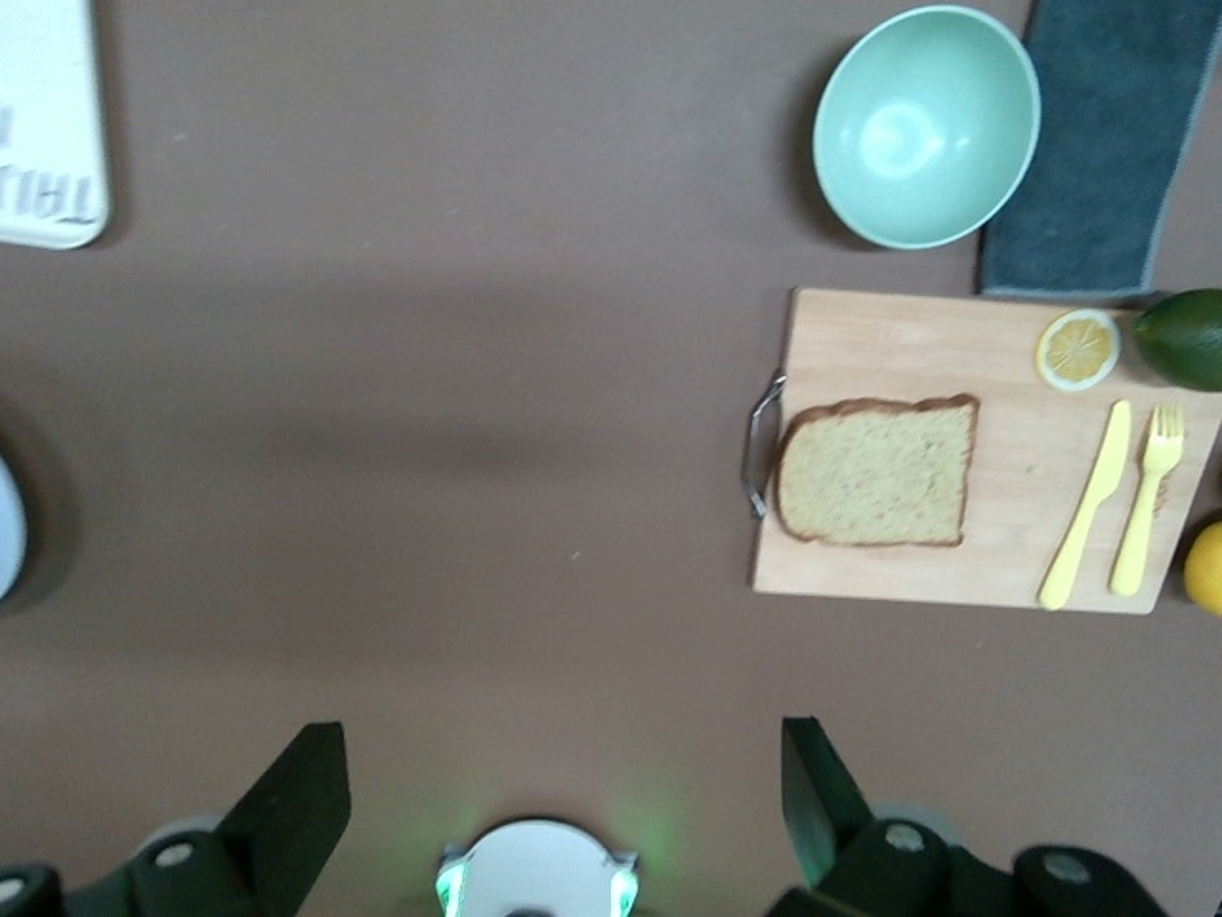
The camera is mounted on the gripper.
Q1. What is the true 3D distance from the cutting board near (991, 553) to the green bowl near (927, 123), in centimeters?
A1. 32.3 cm

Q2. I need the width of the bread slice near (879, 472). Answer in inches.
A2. 5.8 in

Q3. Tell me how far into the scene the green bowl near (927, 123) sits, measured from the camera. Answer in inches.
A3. 18.6 in

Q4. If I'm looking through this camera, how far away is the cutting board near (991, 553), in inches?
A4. 22.8 in

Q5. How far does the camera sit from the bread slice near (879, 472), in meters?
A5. 0.556 m

